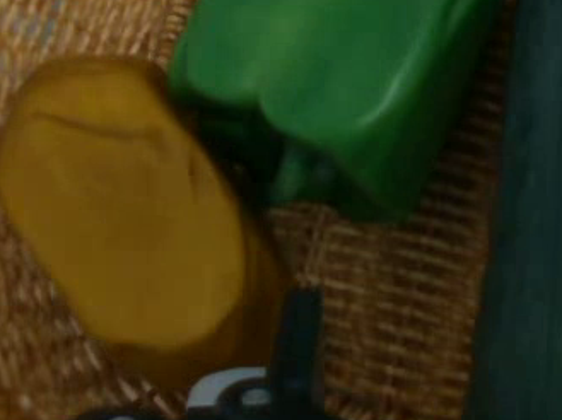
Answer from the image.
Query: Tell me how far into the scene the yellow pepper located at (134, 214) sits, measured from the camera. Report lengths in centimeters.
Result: 23.1
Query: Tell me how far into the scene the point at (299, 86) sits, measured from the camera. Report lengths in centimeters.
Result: 22.5
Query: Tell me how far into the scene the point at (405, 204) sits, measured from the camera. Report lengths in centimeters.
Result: 25.5
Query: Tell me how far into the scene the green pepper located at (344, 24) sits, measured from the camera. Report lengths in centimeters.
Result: 22.6
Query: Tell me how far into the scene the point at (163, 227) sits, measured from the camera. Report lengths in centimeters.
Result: 23.0
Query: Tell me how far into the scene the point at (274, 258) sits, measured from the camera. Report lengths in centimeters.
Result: 25.4
